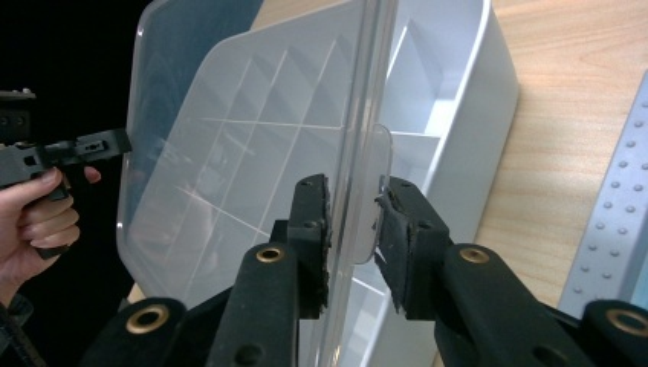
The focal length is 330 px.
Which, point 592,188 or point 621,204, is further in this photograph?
point 592,188

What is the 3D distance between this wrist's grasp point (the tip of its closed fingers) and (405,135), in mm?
77

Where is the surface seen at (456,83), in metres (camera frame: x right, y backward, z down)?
(0.092, -0.228, -0.069)

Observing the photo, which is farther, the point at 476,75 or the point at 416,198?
the point at 476,75

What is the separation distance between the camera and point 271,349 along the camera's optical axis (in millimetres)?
47

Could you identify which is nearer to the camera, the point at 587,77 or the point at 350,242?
the point at 350,242

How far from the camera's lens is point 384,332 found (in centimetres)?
12.7

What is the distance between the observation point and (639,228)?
0.268 ft

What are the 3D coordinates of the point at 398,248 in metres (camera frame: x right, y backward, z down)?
(0.018, -0.080, 0.016)

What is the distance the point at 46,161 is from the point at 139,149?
0.075 metres

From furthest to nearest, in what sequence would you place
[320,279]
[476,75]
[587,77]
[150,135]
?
[150,135] → [587,77] → [476,75] → [320,279]

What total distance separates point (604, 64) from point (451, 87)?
0.081m

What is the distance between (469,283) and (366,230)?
0.118ft

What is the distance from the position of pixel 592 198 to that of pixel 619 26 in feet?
0.317

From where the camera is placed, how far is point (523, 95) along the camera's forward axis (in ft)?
0.646

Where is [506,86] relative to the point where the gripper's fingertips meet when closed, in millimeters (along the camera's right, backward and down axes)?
(88, -62, -57)

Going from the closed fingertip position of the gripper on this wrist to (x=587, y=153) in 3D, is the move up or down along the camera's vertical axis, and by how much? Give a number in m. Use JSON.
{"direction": "up", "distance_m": 0.021}

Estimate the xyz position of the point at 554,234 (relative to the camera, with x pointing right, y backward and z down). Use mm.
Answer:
(114, -163, 26)

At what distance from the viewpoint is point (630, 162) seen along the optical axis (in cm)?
8.7

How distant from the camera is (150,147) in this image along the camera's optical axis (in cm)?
33.1

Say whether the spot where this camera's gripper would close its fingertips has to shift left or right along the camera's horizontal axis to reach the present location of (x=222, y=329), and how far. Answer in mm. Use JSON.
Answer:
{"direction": "left", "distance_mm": 24}

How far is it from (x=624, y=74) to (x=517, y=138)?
5.5cm

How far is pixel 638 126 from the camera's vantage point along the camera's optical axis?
8.9cm

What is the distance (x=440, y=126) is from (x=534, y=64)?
0.208 ft

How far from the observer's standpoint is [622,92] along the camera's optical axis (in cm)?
16.5

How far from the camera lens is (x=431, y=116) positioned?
23.2cm

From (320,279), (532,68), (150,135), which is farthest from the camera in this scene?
(150,135)
